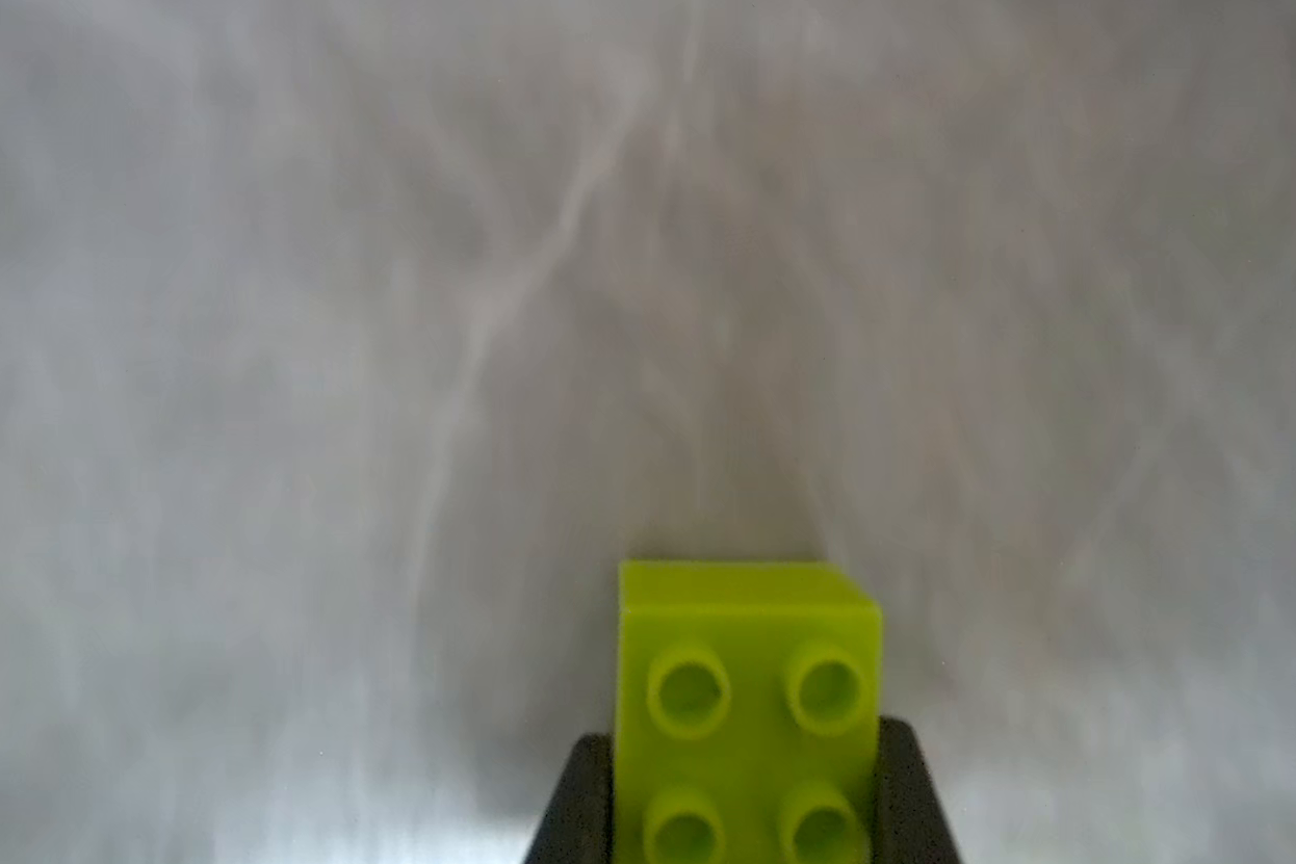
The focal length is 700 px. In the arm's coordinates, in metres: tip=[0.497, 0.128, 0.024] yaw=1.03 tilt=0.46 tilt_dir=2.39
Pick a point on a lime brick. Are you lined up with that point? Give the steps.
Lime brick: at (748, 709)
Where the gripper would land: (691, 779)
Gap right in the image ≈ 0.005 m
Gap up in the image ≈ 0.016 m
Image right, in the arm's axes = (cos(yaw), sin(yaw)) = (cos(1.03), sin(1.03)) = (0.515, 0.857)
Image up, in the arm's axes = (-sin(yaw), cos(yaw)) = (-0.857, 0.515)
Move = gap right * image right + gap up * image up = 0.005 * (0.515, 0.857) + 0.016 * (-0.857, 0.515) = (-0.011, 0.013) m
Goal = tip + move = (0.497, 0.128) + (-0.011, 0.013) = (0.486, 0.141) m
Length of the move = sqrt((-0.011)^2 + 0.013^2) = 0.017 m
Lined up (within 0.02 m)? 0.017 < 0.02, so yes
